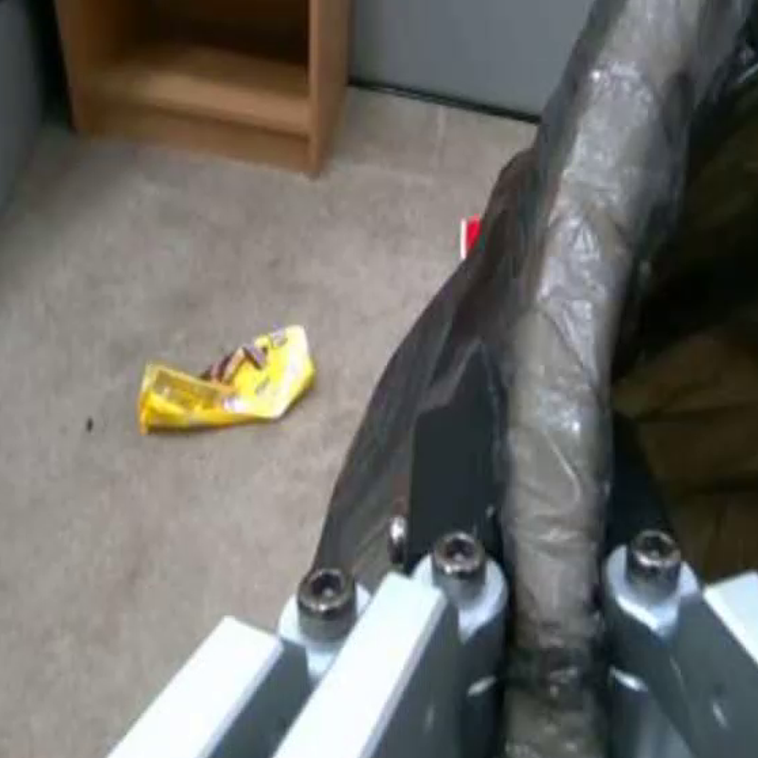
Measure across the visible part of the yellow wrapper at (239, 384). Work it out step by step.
Real size ≈ 18.3 cm
Endpoints: (138, 412), (313, 365)
Apparent size = √((313 - 138)² + (412 - 365)²) = 181 px
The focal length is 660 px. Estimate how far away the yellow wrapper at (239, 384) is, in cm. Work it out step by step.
Depth = focal length · real size / apparent size = 660 · 18.3 / 181 = 66.7 cm
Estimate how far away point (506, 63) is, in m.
1.246
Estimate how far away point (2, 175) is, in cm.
87.0
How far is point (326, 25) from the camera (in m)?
0.996
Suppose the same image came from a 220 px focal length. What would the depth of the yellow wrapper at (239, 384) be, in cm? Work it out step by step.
Depth = focal length · real size / apparent size = 220 · 18.3 / 181 = 22.2 cm
